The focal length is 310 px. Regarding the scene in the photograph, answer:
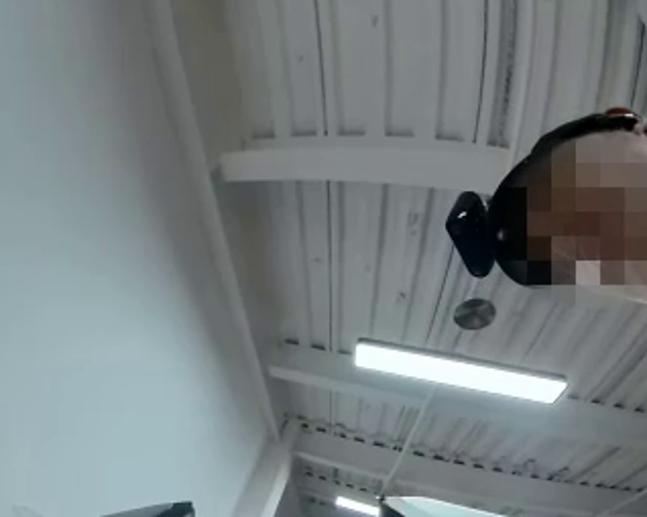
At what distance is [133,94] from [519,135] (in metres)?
1.706

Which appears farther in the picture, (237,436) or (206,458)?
(237,436)

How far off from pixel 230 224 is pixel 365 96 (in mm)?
989

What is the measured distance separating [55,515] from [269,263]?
194.7 centimetres

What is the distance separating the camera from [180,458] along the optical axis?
4.869 feet

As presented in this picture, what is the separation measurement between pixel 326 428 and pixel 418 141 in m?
3.061

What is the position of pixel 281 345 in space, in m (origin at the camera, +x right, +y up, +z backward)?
(-0.360, -0.754, -2.606)

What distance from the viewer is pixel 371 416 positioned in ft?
9.337

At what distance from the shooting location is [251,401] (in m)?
2.454

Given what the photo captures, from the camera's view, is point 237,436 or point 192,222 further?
point 237,436

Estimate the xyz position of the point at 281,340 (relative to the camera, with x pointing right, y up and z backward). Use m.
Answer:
(-0.361, -0.720, -2.617)

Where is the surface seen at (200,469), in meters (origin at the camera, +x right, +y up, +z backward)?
(-0.841, -1.445, -1.682)

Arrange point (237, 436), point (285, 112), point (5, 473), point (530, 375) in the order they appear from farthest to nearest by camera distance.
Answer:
point (237, 436) → point (285, 112) → point (530, 375) → point (5, 473)

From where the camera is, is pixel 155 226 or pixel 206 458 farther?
pixel 206 458

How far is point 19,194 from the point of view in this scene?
2.491ft

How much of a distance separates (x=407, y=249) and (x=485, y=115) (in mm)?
832

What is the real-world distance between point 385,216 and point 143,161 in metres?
1.295

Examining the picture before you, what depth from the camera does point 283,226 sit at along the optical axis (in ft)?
6.650

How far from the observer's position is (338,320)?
2.322 meters

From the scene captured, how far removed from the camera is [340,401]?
2850mm

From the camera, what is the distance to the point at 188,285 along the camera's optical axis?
1.641 meters

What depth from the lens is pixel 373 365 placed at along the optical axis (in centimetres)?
163.8

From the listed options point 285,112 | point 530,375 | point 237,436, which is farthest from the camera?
point 237,436
